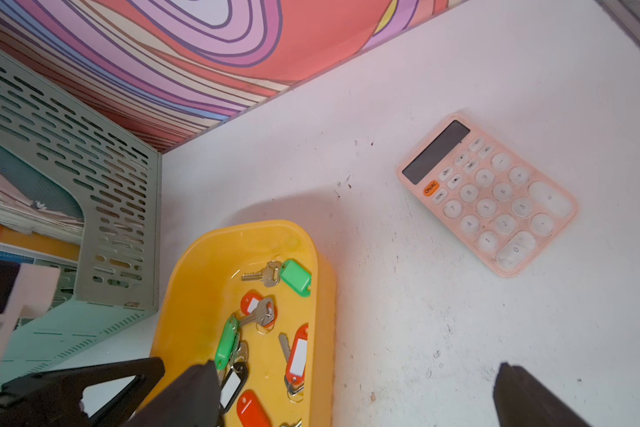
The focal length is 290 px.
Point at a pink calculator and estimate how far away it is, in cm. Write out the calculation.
Position in the image: (492, 198)
Edge pixels: (428, 135), (546, 246)
Span in the image = sqrt((546 - 428)^2 + (246 - 135)^2) = 162 px
Actual span ≈ 14.7 cm
Distance = focal length * actual span / span in the image = 290 * 14.7 / 162 = 26.3 cm
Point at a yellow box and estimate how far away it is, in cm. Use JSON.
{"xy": [205, 290], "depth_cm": 32.6}
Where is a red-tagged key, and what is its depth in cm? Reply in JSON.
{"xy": [249, 408], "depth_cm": 28.2}
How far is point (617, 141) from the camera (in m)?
0.255
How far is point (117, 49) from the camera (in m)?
0.387
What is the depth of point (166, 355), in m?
0.276
